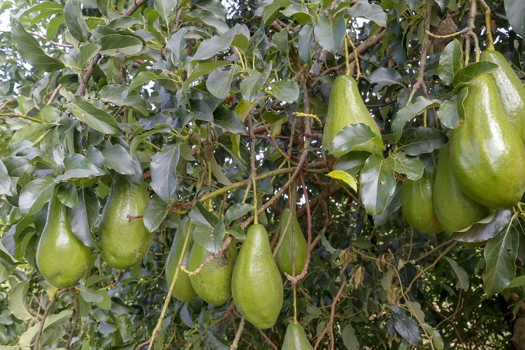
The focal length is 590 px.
The distance separating the fruit stem seen at column 170, row 290 and the green leaf seen at column 500, row 259 is roughly 17.5 inches.
The z-distance from the camera to the fruit stem seen at column 170, row 290 is 29.9 inches.
The picture puts the brown branch seen at column 45, row 317 at a depth of 38.3 inches.
